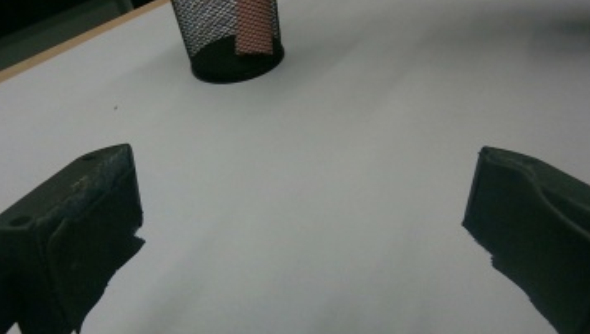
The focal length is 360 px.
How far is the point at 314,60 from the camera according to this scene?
30.7 centimetres

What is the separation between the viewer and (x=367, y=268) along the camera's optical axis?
0.15m

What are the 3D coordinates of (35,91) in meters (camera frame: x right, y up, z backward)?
(-0.247, 0.072, -0.329)

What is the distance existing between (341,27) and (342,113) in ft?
0.49

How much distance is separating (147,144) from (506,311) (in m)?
0.22

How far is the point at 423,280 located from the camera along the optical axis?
148 mm

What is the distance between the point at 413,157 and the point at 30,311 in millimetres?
186

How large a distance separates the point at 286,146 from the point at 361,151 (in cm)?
4.5

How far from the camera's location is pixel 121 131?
259mm

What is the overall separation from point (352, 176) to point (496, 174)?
0.389ft

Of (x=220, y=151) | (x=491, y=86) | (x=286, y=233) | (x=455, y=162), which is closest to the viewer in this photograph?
(x=286, y=233)

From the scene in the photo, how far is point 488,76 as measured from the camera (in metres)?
0.26

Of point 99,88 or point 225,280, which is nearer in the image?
point 225,280

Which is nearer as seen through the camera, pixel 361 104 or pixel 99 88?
pixel 361 104

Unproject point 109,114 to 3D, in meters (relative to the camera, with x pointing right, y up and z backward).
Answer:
(-0.147, 0.041, -0.279)

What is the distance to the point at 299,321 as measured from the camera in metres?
0.14

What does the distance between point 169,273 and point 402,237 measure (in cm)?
10.9

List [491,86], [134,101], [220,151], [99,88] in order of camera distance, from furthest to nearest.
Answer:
[99,88], [134,101], [491,86], [220,151]

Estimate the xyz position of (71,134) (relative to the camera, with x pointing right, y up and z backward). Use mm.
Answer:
(-169, 24, -263)

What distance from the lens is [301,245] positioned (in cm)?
16.8

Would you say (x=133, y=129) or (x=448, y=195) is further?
(x=133, y=129)

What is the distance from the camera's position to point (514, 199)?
3.01 inches

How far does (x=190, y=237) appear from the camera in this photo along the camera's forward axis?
17.7 centimetres
